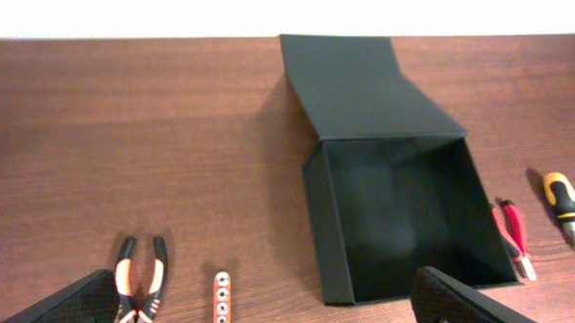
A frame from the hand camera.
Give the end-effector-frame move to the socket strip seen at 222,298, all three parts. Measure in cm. left: 4.9 cm, down: 20.0 cm, forward: 17.6 cm
